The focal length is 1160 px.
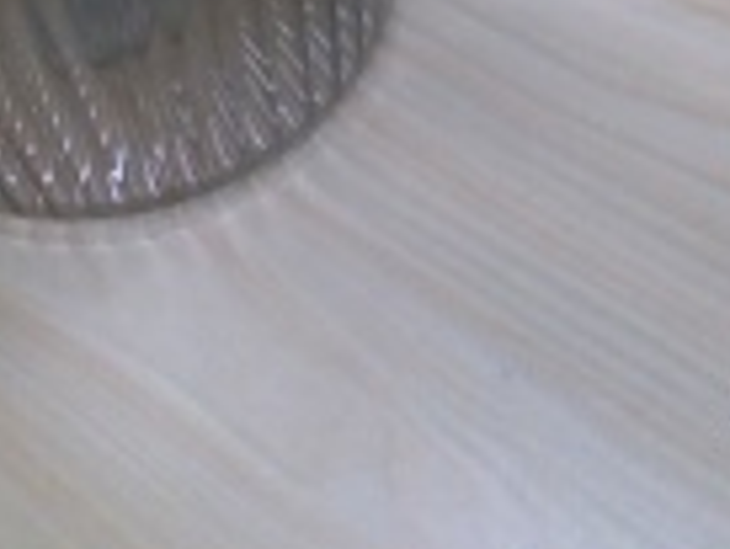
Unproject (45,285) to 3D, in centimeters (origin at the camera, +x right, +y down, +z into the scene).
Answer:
(-8.5, 0.3, 30.0)

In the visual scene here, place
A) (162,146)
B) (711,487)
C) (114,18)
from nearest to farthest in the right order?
(114,18), (711,487), (162,146)

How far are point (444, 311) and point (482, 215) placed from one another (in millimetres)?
29

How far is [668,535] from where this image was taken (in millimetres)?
258

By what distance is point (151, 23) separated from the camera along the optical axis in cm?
24.7

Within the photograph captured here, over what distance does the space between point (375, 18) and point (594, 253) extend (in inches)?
3.34

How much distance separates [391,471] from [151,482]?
55 millimetres

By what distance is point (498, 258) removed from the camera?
0.29 metres

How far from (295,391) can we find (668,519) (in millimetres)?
86

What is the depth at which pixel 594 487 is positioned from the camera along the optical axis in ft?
0.87

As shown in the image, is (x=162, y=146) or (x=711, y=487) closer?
(x=711, y=487)

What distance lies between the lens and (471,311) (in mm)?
287

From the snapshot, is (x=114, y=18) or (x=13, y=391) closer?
(x=114, y=18)

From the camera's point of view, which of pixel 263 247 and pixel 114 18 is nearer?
pixel 114 18

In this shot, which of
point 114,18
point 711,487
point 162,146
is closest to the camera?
point 114,18

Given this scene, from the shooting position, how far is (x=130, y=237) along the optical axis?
0.31 m

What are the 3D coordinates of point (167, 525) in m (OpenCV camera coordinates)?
(-0.045, 0.056, 0.265)

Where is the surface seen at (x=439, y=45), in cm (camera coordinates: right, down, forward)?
(2.0, -6.6, 33.1)

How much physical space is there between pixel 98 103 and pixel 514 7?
0.434 feet

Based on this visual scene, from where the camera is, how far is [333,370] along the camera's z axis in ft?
0.93

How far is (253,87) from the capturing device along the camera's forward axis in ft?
0.92

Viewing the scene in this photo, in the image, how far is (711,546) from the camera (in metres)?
0.26

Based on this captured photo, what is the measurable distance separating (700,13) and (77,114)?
0.577 ft
